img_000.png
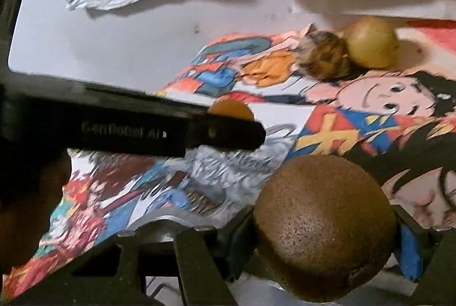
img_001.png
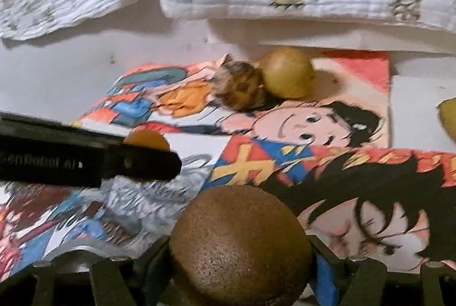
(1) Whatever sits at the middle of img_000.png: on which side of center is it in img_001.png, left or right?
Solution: Left
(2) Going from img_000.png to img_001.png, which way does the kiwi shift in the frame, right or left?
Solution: Left
